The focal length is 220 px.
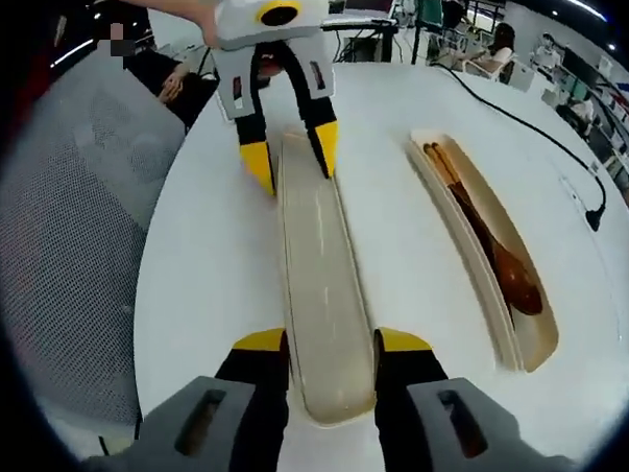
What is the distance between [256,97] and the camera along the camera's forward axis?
0.14 metres

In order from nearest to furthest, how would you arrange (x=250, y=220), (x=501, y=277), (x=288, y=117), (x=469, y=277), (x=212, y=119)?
(x=501, y=277) → (x=469, y=277) → (x=250, y=220) → (x=288, y=117) → (x=212, y=119)

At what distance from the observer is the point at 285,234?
0.524 ft

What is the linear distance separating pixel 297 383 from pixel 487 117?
451 millimetres

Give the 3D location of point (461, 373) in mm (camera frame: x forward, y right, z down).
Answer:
(100, 95, 92)

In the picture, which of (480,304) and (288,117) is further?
(288,117)

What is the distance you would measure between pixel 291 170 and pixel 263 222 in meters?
0.06

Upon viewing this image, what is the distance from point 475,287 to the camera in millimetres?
128

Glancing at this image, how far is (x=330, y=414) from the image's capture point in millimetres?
92

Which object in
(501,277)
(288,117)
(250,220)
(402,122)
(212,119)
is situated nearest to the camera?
(501,277)

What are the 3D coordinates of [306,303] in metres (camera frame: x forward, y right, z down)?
(0.135, -0.006, 0.043)

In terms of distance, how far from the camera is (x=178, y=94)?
60.0 centimetres

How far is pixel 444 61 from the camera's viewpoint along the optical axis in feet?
4.62

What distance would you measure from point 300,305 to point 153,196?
10.66 inches

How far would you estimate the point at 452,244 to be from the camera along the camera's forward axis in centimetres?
14.9

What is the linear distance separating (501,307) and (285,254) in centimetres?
15.6

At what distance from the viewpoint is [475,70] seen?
3.971 feet

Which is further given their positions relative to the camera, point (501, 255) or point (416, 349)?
point (501, 255)

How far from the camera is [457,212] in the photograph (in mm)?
143

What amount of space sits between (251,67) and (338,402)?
23.1 centimetres

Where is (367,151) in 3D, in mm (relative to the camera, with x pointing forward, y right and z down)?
(214, 55, -88)

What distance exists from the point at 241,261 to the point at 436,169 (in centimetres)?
17.9

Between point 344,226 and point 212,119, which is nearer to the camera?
point 344,226
